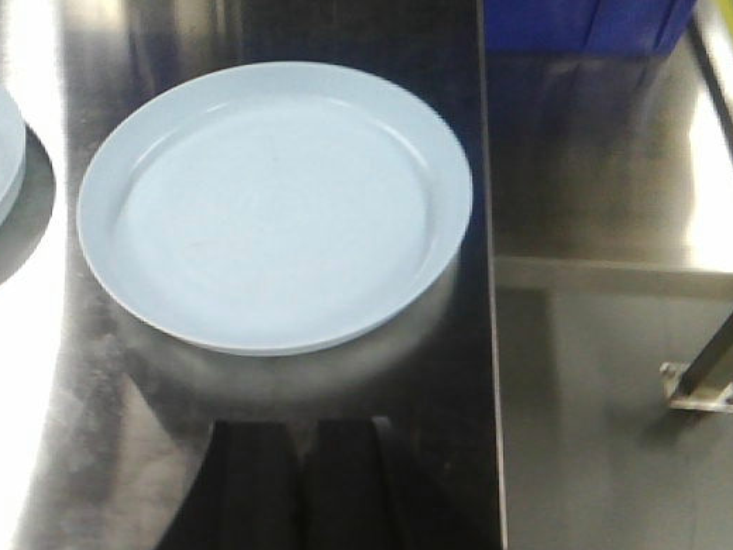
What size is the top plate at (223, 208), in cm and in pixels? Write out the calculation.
Actual size ≈ 18.0 cm
Opposite edges: (78, 208), (470, 208)
Apparent size = 470 - 78 = 392 px
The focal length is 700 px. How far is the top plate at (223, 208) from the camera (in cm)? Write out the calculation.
Depth = focal length × actual size / apparent size = 700 × 18.0 / 392 = 32.1 cm
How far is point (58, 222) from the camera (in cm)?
35.4
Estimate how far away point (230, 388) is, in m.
0.291
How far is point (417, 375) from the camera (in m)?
0.287
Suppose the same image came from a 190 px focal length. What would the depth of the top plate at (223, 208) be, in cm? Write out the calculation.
Depth = focal length × actual size / apparent size = 190 × 18.0 / 392 = 8.7 cm
